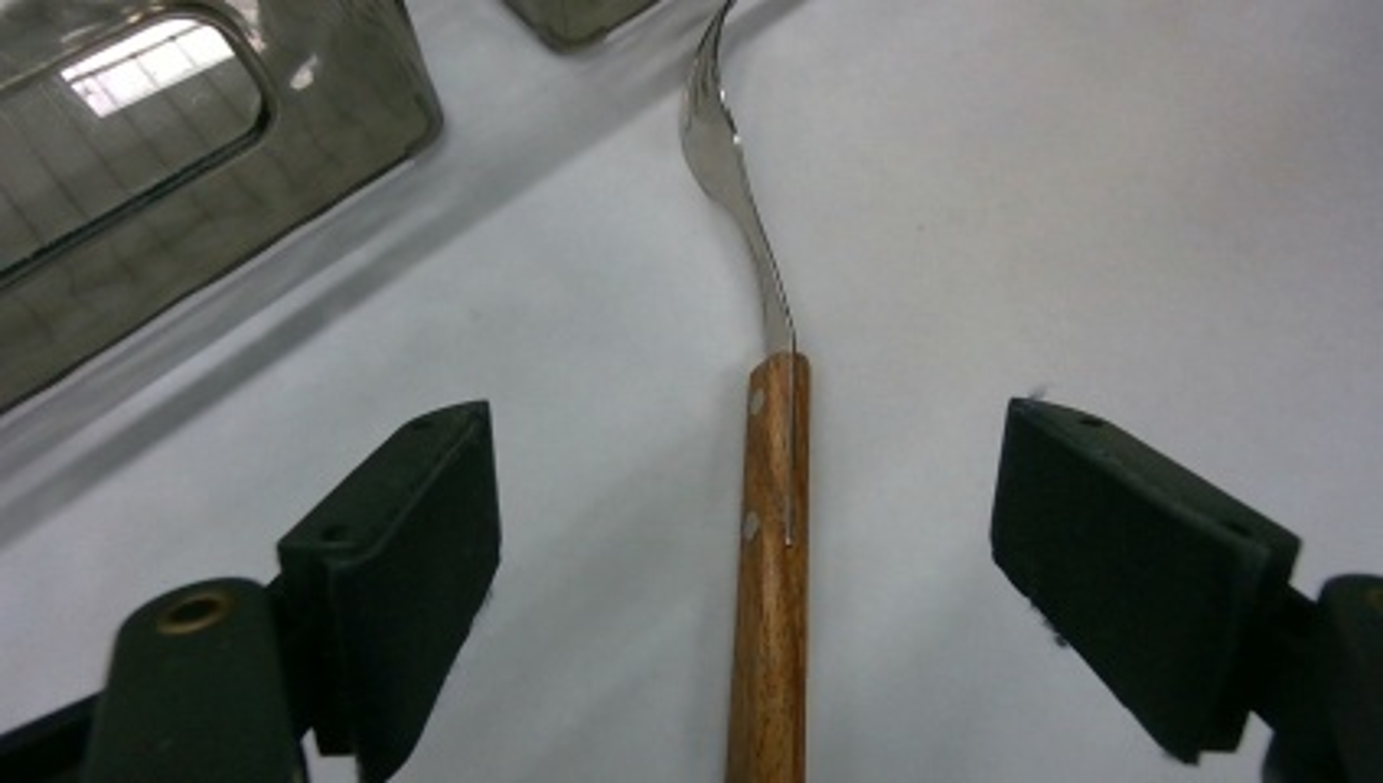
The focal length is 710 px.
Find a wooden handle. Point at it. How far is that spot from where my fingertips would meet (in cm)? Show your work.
Where the fingertips would meet: pixel (751, 439), depth ≈ 11.4 cm
Wooden handle: pixel (771, 605), depth ≈ 13.7 cm
Forward = object depth - fingertip depth = 13.7 - 11.4 = 2.3 cm
Right of the fingertips ≈ 0.6 cm
Down from the fingertips ≈ 3.4 cm
Straight-line distance = √(forward² + right² + down²) = √(2.3² + 0.6² + 3.4²) = 4.1 cm
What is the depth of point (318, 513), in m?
0.07
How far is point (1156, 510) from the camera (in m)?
0.07
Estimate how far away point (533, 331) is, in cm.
16.4
